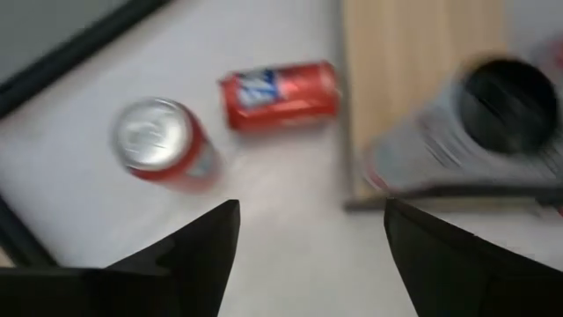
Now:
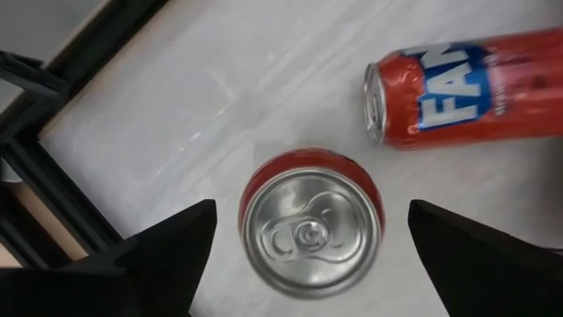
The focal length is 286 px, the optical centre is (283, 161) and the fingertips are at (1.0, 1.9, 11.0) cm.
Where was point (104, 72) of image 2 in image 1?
[29, 105]
